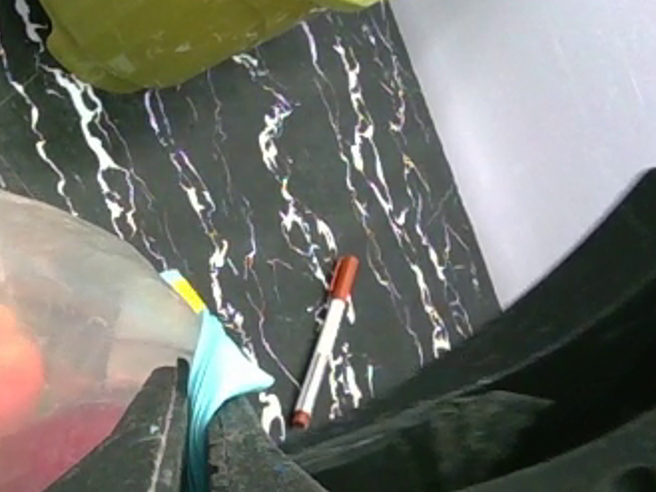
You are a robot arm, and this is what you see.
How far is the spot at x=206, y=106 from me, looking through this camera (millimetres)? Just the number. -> 567
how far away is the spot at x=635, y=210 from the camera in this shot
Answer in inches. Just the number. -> 7.1
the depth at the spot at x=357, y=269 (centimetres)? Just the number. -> 64.9
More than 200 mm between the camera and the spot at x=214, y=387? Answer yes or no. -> no
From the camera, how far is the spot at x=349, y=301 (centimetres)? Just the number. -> 62.9
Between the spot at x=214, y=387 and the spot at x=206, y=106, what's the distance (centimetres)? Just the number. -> 46.0
